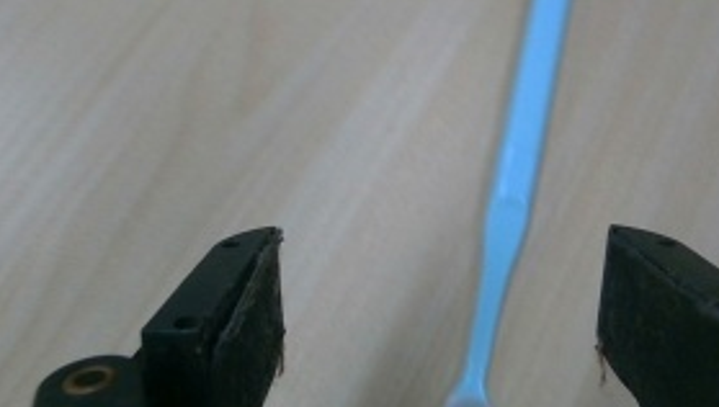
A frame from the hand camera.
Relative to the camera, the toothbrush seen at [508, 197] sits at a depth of 16.7 centimeters.
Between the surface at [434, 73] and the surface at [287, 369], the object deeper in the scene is the surface at [434, 73].
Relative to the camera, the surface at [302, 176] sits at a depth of 18.1 centimeters.
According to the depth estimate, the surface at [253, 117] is 19.2 centimeters from the camera.
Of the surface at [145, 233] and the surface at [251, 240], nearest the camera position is the surface at [251, 240].
